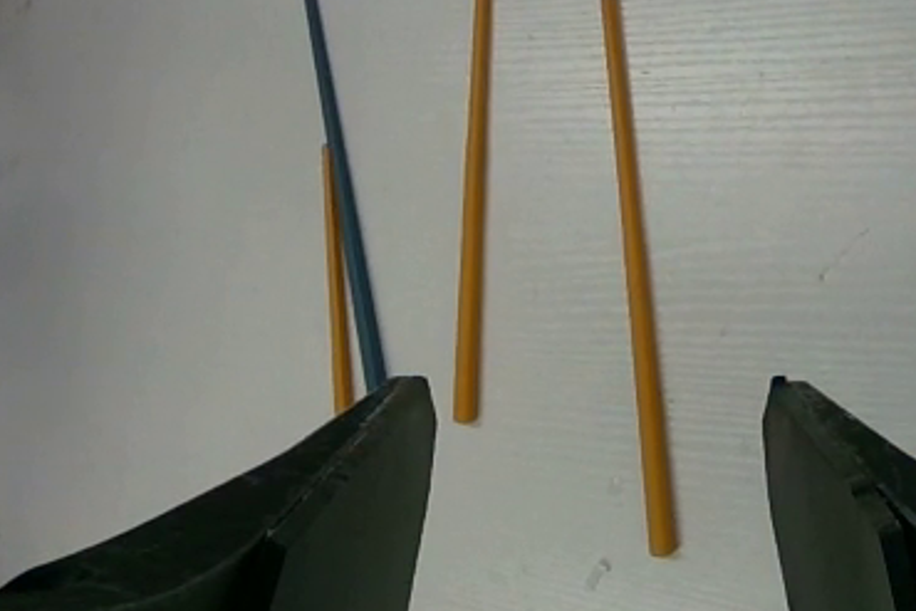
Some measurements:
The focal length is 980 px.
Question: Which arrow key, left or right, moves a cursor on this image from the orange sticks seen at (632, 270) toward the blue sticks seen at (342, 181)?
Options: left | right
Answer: left

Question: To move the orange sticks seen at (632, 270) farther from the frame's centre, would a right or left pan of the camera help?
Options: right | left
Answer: left

